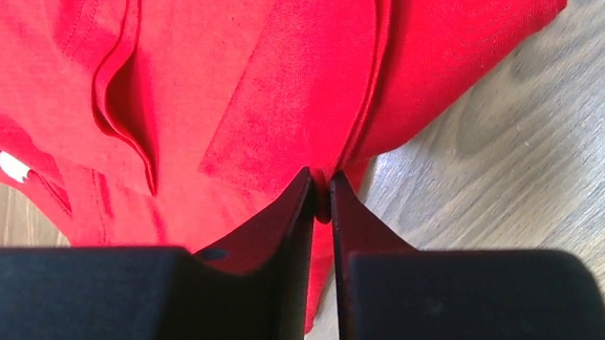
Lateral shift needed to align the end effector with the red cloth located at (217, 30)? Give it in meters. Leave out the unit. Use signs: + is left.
0.048
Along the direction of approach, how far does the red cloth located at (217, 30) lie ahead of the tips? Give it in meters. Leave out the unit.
0.069
